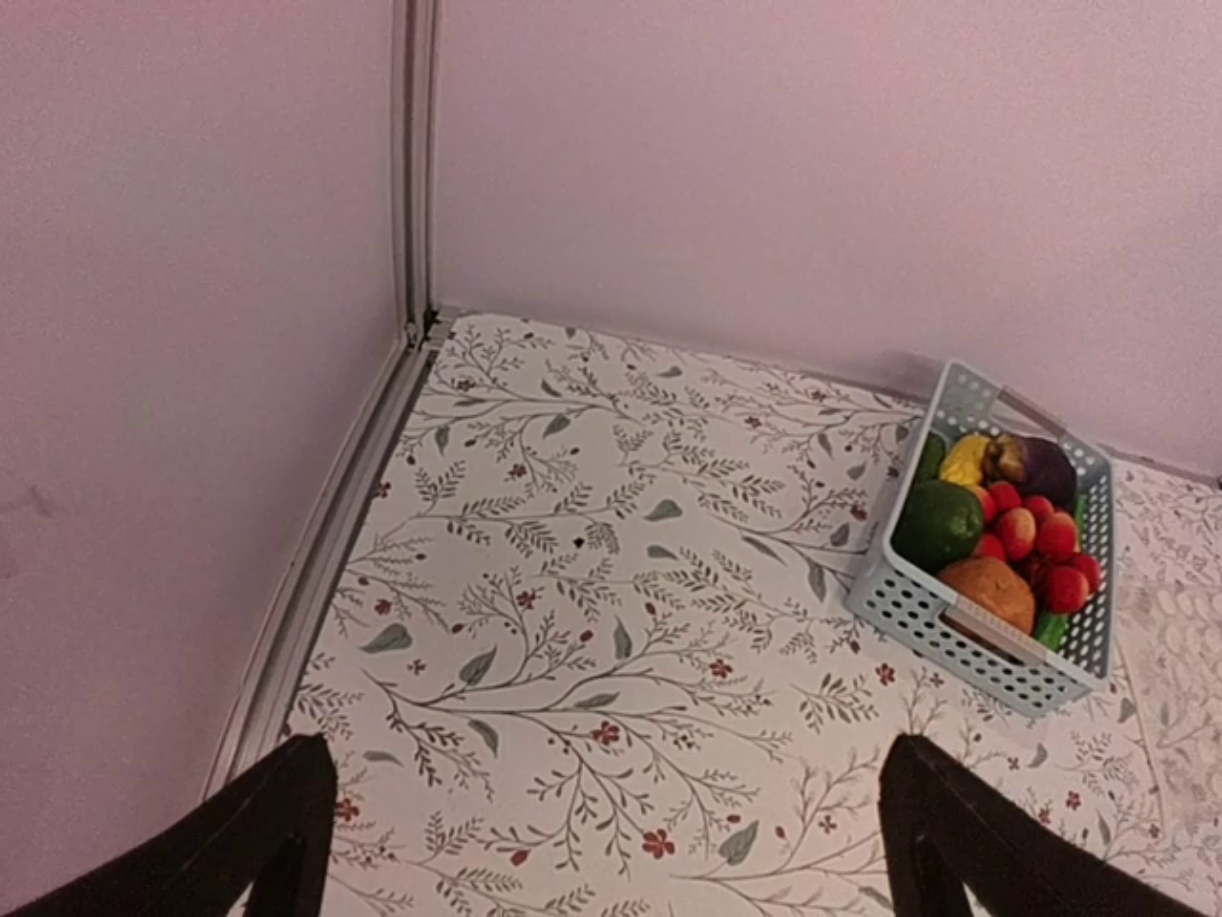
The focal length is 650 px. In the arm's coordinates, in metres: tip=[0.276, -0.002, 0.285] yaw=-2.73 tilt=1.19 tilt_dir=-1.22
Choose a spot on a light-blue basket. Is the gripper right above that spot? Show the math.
Light-blue basket: pixel (898, 597)
Where the gripper would land: (525, 890)
Offset right in the image ≈ 0.244 m
Offset up in the image ≈ 0.181 m
Image right, in the arm's axes = (cos(yaw), sin(yaw)) = (cos(-2.73), sin(-2.73)) = (-0.916, -0.400)
Image up, in the arm's axes = (-sin(yaw), cos(yaw)) = (0.400, -0.916)
Move = offset right × image right + offset up × image up = 0.244 × (-0.916, -0.400) + 0.181 × (0.400, -0.916) = (-0.151, -0.263) m
Goal = tip + move = (0.276, -0.002) + (-0.151, -0.263) = (0.125, -0.265) m
Length of the move = √((-0.151)² + (-0.263)²) = 0.303 m
Lined up (within 0.02 m)? 0.303 ≥ 0.02, so no
